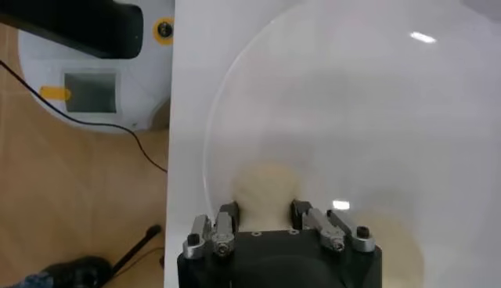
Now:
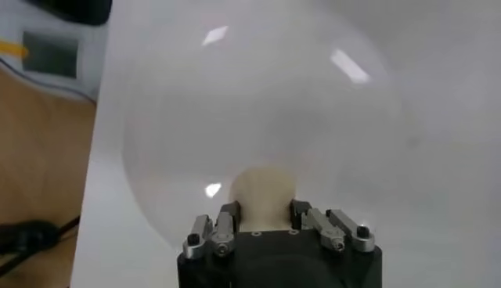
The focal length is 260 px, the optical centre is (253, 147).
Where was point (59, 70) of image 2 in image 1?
[100, 108]
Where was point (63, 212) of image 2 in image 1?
[115, 246]
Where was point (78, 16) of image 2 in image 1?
[114, 51]
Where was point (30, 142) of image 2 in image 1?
[76, 180]
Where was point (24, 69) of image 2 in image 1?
[68, 110]
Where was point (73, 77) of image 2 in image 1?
[114, 112]
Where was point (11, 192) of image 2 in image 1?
[64, 231]
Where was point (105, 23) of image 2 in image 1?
[139, 54]
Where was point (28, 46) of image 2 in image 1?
[70, 88]
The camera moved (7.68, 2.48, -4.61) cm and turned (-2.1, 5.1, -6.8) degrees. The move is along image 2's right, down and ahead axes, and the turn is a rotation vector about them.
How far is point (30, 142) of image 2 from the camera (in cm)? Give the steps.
Same point in image 1: (76, 180)
Lens distortion: small
Corrected for the turn = (76, 180) rotated by (2.1, -5.1, 6.8) degrees = (38, 148)
Parallax in x = 38 - 30 = 8 px, too small to triangulate
Estimated depth ~ 106.9 cm
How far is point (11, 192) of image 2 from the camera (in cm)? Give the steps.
Same point in image 1: (64, 231)
Lens distortion: small
Corrected for the turn = (64, 231) rotated by (2.1, -5.1, 6.8) degrees = (19, 201)
Parallax in y = 201 - 192 = 9 px, too small to triangulate
Estimated depth ~ 107.4 cm
